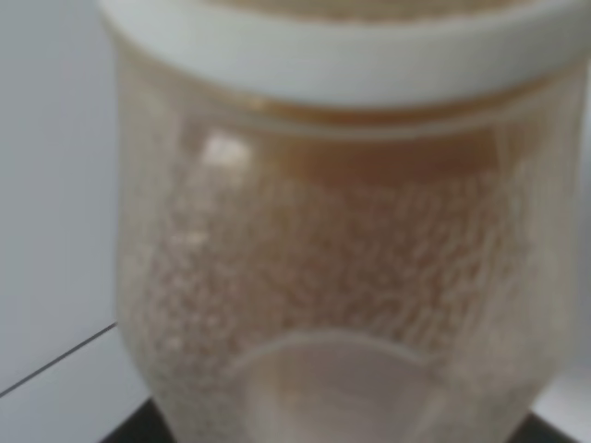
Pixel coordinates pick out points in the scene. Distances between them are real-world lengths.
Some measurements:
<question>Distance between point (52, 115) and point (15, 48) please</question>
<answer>approx. 3.9 cm</answer>
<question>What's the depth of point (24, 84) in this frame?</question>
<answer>approx. 29.8 cm</answer>
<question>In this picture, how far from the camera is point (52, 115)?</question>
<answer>approx. 29.9 cm</answer>
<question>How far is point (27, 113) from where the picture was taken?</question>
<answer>approx. 29.9 cm</answer>
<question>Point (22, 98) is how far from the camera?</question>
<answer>approx. 29.8 cm</answer>
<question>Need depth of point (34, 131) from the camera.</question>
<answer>approx. 30.0 cm</answer>
